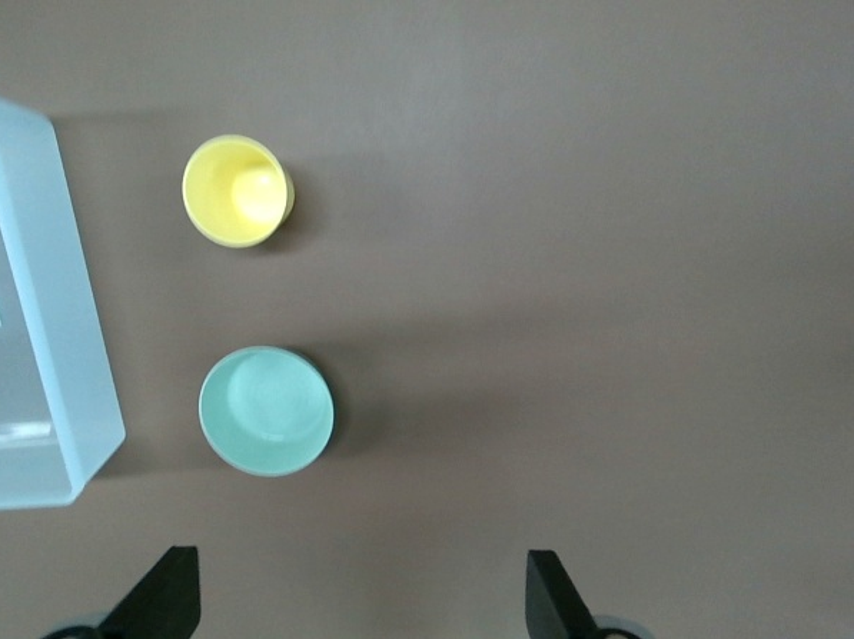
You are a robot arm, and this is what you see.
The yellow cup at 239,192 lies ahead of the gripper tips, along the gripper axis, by thirty-four centimetres.
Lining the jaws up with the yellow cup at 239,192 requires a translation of thirteen centimetres left and seventeen centimetres up.
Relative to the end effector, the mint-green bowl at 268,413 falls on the left.
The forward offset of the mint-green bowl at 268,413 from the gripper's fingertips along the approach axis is thirty-eight centimetres.
